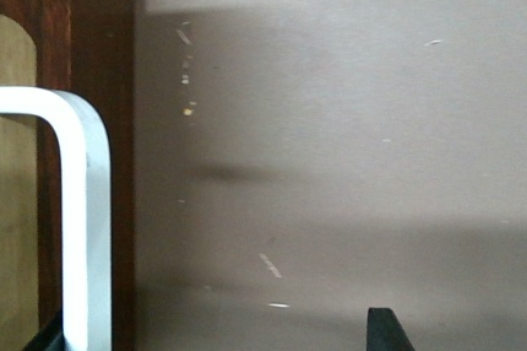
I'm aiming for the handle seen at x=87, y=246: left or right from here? Left
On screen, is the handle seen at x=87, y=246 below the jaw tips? No
